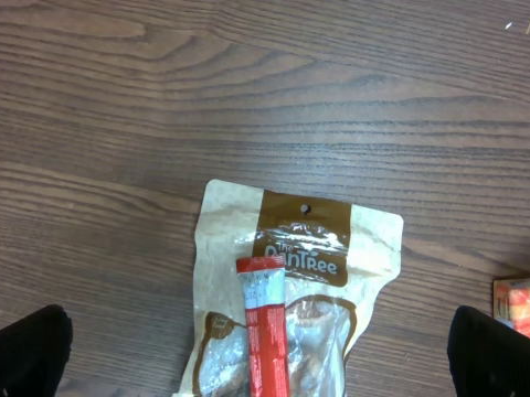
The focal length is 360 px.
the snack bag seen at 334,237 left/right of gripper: right
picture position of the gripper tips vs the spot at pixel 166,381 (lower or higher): higher
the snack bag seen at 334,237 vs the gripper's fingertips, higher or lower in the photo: higher
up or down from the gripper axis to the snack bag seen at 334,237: down
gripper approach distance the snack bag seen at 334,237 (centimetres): 16
